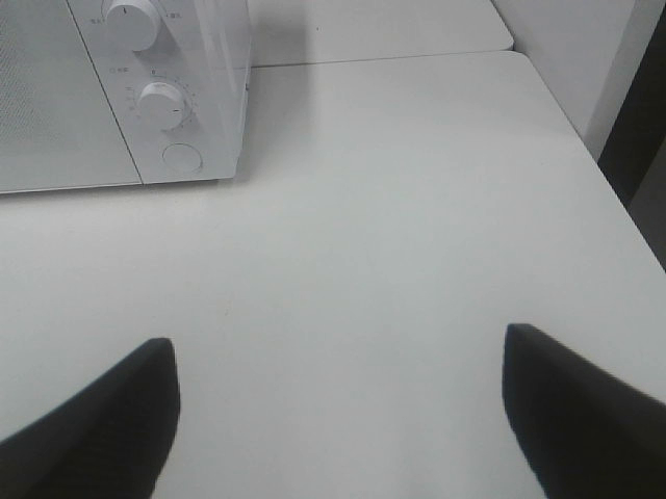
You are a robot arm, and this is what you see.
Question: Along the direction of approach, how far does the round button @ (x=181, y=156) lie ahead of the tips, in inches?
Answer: 15.7

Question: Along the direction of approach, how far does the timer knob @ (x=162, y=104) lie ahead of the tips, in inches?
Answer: 13.9

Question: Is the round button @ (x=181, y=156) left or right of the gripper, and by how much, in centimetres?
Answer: left: 14.1

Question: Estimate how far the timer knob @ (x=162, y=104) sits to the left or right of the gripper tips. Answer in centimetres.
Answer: left: 13.9

